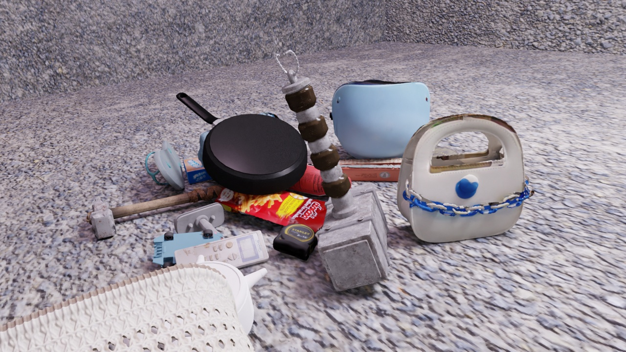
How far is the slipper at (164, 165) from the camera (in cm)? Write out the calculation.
Edge pixels: (164, 140), (164, 184)
Physical span across the view ≈ 10.1 cm
Apparent span = 184 − 140 = 44 px
Focal length ≈ 450 px
Distance = focal length × physical span / apparent span = 450 × 10.1 / 44 = 103.3 cm
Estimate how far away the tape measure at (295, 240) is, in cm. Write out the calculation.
Edge pixels: (276, 236), (314, 249)
Physical span across the view ≈ 6.3 cm
Apparent span = √((314 − 276)² + (249 − 236)²) = 40 px
Distance = focal length × physical span / apparent span = 450 × 6.3 / 40 = 70.9 cm
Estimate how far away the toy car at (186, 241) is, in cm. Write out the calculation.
Edge pixels: (156, 263), (219, 232)
Physical span across the view ≈ 11.2 cm
Apparent span = √((219 − 156)² + (263 − 232)²) = 70 px
Distance = focal length × physical span / apparent span = 450 × 11.2 / 70 = 72.0 cm
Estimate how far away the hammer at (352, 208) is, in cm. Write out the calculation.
Edge pixels: (290, 50), (344, 290)
Physical span across the view ≈ 34.3 cm
Apparent span = √((344 − 290)² + (290 − 50)²) = 246 px
Distance = focal length × physical span / apparent span = 450 × 34.3 / 246 = 62.7 cm
